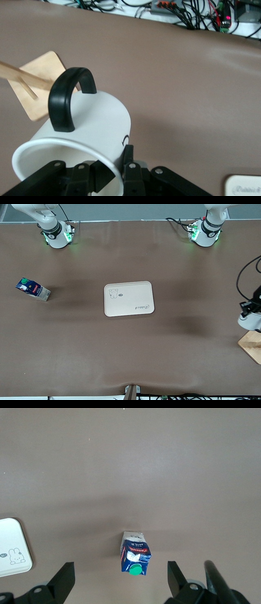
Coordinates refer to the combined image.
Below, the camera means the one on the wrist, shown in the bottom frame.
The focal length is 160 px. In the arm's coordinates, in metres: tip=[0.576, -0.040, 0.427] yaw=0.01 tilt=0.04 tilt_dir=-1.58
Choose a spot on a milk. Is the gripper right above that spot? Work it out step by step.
Milk: at (135, 552)
Going straight down, the gripper lands at: (127, 504)
Offset right in the picture ≈ 0.023 m
Offset up in the picture ≈ -0.105 m
Picture right, in the arm's axes = (cos(yaw), sin(yaw)) = (cos(0.01), sin(0.01)) = (1.000, 0.010)
Picture up, in the arm's axes = (-sin(yaw), cos(yaw)) = (-0.010, 1.000)
Move = offset right · picture right + offset up · picture up = 0.023 · (1.000, 0.010) + (-0.105) · (-0.010, 1.000) = (0.024, -0.105) m
New position = tip + move = (0.576, -0.040) + (0.024, -0.105) = (0.600, -0.145) m
Length of the move = √(0.024² + (-0.105)²) = 0.108 m
Lined up (within 0.02 m)? 0.108 ≥ 0.02, so no
